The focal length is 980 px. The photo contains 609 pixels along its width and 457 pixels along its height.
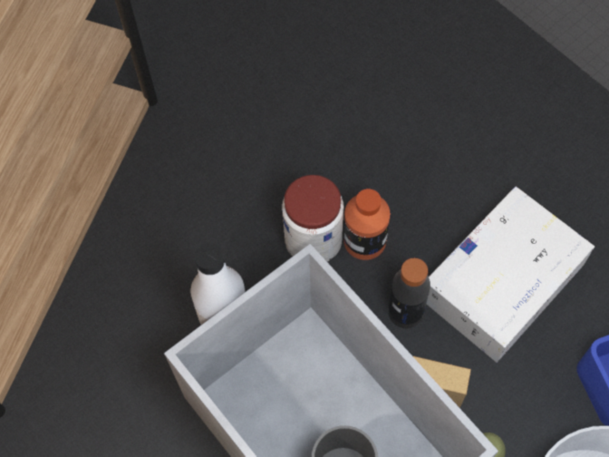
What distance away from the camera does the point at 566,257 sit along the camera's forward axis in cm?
119.8

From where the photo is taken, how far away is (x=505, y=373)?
119.8cm

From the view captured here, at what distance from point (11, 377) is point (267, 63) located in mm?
555

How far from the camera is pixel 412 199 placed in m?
1.303

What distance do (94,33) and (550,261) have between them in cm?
63.6

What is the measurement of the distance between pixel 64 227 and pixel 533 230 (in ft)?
1.967

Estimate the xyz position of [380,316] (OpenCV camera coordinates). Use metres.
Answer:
(0.095, 0.110, 1.233)

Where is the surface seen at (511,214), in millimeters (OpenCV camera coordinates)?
(260, -18, 1225)

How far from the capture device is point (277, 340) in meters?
1.218

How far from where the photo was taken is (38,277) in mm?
1245

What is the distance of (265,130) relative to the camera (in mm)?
1354

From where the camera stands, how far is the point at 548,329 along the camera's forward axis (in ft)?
4.006

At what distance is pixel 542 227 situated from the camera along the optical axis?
3.991 feet

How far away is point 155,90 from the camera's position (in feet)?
4.545

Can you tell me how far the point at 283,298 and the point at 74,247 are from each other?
306 millimetres

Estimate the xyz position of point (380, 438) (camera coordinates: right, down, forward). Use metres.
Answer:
(0.090, 0.250, 1.163)

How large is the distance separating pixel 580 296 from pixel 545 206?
0.133 m
